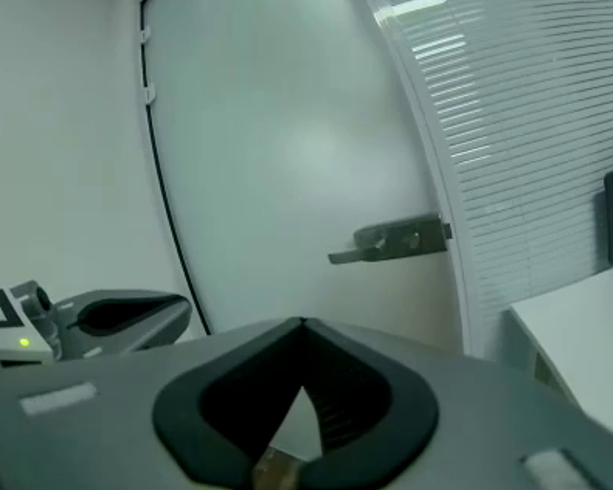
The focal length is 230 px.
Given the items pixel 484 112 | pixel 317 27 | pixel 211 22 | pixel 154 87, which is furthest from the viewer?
pixel 154 87

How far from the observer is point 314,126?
0.548 m

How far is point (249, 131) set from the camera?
2.016 ft

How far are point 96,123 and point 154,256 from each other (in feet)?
2.088

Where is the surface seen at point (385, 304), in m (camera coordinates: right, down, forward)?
(0.209, 0.162, 0.610)

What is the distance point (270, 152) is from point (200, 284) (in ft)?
1.824

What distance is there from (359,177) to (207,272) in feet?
2.017

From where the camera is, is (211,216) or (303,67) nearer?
(303,67)

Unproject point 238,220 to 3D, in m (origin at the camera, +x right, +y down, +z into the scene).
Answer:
(-0.212, -0.072, 0.706)

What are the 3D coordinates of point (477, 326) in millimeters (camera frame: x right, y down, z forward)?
(421, 216, 510)

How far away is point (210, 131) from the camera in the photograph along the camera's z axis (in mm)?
663

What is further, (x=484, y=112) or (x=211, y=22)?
(x=211, y=22)

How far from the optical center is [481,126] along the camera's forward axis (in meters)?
0.412

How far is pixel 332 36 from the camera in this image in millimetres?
460

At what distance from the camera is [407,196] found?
0.519m

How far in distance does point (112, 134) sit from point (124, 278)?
2.023ft

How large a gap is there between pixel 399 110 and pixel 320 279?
18.99 inches

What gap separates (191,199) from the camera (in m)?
0.759

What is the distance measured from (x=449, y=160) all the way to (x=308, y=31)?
501mm

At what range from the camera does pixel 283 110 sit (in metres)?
0.564

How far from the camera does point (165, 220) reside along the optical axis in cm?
81.2

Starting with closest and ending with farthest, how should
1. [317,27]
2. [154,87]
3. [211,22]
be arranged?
[317,27], [211,22], [154,87]

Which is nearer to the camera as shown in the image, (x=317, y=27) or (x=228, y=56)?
(x=317, y=27)
